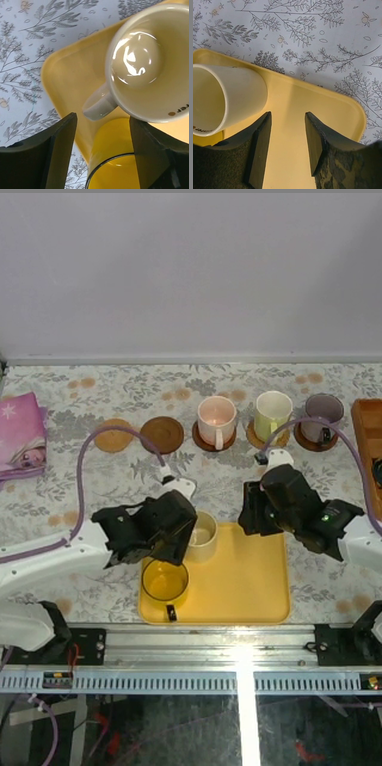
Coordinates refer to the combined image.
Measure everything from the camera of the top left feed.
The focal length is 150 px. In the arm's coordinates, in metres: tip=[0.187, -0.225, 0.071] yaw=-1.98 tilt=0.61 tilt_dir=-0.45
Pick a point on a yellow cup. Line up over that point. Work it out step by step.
Yellow cup: pixel (115, 157)
Spot straight below the gripper: (102, 98)
Offset right in the picture ~ 0.010 m
Offset up in the picture ~ -0.029 m
Picture right, in the arm's axes = (cos(yaw), sin(yaw)) = (cos(-1.98), sin(-1.98)) = (-0.398, -0.917)
Picture up, in the arm's axes = (-sin(yaw), cos(yaw)) = (0.917, -0.398)
Move = offset right * picture right + offset up * picture up = 0.010 * (-0.398, -0.917) + (-0.029) * (0.917, -0.398) = (-0.031, 0.002) m
Goal = tip + move = (0.187, -0.225) + (-0.031, 0.002) = (0.156, -0.223) m
Length of the move = sqrt((-0.031)**2 + 0.002**2) = 0.031 m
Already lined up (within 0.02 m)? 0.031 >= 0.02, so no
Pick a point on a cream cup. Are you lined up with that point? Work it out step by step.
Cream cup: pixel (164, 59)
Spot straight below the gripper: (102, 98)
Offset right in the picture ~ 0.062 m
Offset up in the picture ~ 0.052 m
Picture right, in the arm's axes = (cos(yaw), sin(yaw)) = (cos(-1.98), sin(-1.98)) = (-0.398, -0.917)
Picture up, in the arm's axes = (-sin(yaw), cos(yaw)) = (0.917, -0.398)
Move = offset right * picture right + offset up * picture up = 0.062 * (-0.398, -0.917) + 0.052 * (0.917, -0.398) = (0.023, -0.078) m
Goal = tip + move = (0.187, -0.225) + (0.023, -0.078) = (0.210, -0.303) m
Length of the move = sqrt(0.023**2 + (-0.078)**2) = 0.081 m
Lined up (within 0.02 m)? 0.081 >= 0.02, so no
